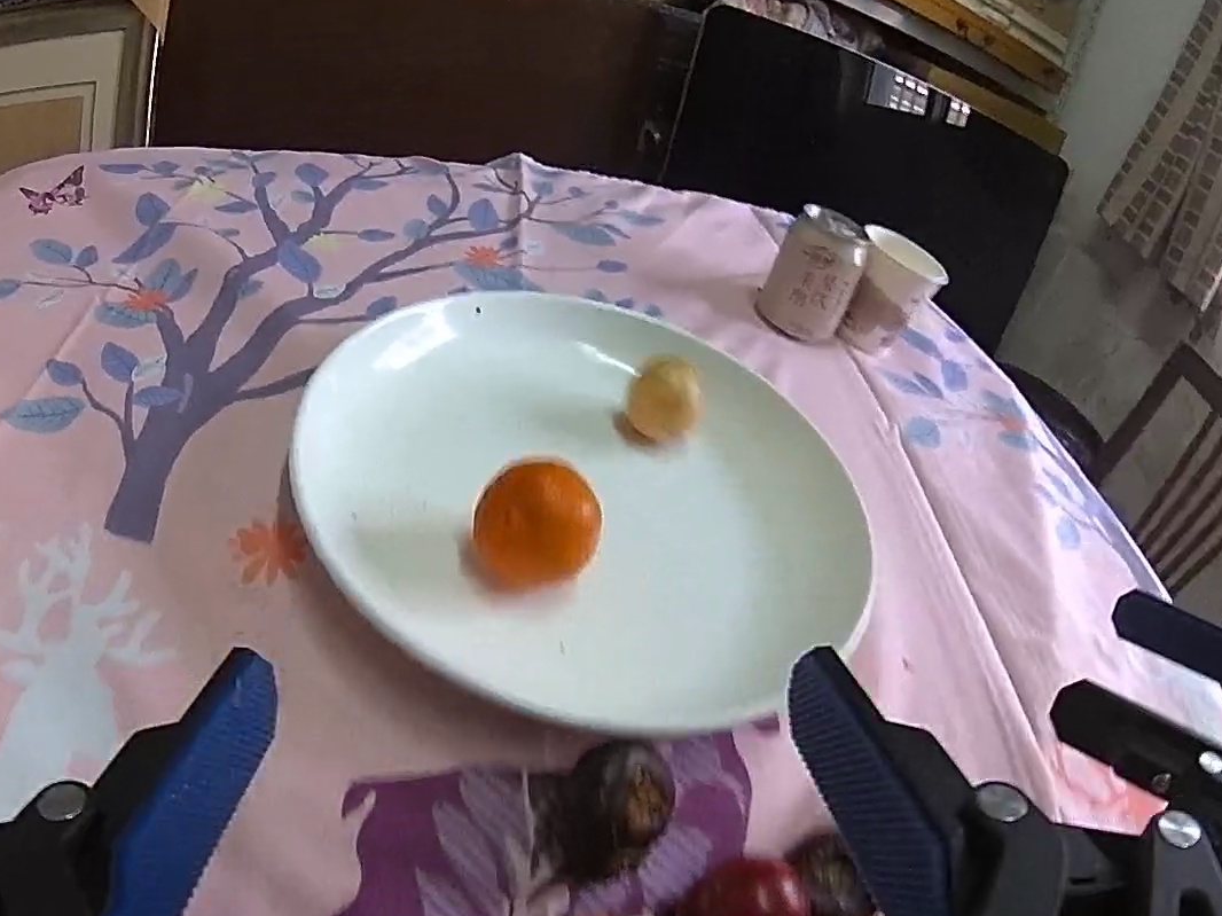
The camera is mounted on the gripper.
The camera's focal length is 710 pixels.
If the paper cup started tipping sideways toward the orange located at column 538, row 518, which side of the paper cup, left or right as the camera sees it, would need a brace? Answer: left
If the paper cup were nudged toward the picture's centre line, which way would it travel, left or right? Answer: left
Were the photo printed and hung upside down on a wall, which of the orange located at column 538, row 518 or the paper cup would be seen nearer the floor? Answer: the paper cup
Cropping slivers off the image's upper edge, which object is lost sooner, the orange located at column 538, row 518 or the paper cup? Answer: the paper cup
